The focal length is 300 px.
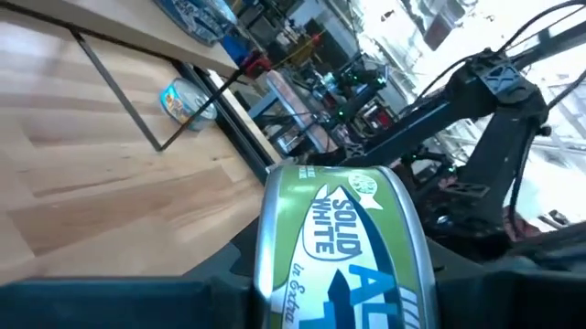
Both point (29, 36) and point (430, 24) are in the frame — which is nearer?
point (29, 36)

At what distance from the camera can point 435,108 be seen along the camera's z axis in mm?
437

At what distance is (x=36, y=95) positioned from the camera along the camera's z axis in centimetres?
28.0

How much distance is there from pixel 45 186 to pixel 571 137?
4.367 metres

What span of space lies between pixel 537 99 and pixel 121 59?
557 mm

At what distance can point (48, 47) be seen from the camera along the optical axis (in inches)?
13.08

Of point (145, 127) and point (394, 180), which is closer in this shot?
point (394, 180)

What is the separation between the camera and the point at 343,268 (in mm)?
66

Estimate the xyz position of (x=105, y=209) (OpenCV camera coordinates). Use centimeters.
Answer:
(-16.8, 3.8, 26.1)

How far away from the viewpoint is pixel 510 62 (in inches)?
14.64

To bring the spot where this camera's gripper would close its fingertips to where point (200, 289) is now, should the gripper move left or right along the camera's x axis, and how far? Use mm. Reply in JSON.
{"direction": "left", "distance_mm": 21}

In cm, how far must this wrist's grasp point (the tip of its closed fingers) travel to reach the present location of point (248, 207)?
36.4

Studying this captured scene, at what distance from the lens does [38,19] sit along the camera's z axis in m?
0.350

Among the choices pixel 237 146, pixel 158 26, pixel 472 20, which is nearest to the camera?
pixel 158 26

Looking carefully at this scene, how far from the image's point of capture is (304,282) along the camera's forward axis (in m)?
0.064

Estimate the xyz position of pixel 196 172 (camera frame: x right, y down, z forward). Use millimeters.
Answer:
(-137, 7, 412)

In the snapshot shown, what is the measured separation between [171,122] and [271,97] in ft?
4.215

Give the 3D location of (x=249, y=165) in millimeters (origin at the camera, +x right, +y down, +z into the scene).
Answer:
(-86, -2, 563)

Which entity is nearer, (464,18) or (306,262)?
(306,262)

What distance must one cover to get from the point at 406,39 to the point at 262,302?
4.230 metres

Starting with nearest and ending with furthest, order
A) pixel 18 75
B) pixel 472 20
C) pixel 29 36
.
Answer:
pixel 18 75, pixel 29 36, pixel 472 20

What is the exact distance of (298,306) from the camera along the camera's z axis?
0.061 m

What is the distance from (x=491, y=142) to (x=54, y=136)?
445mm

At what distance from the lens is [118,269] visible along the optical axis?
23.6cm

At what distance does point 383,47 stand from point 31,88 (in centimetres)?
405.0

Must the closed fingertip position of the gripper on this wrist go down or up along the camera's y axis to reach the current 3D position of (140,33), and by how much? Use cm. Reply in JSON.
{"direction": "up", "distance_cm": 10.8}

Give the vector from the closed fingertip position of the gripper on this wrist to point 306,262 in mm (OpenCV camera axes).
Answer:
(-8, 2, -43)
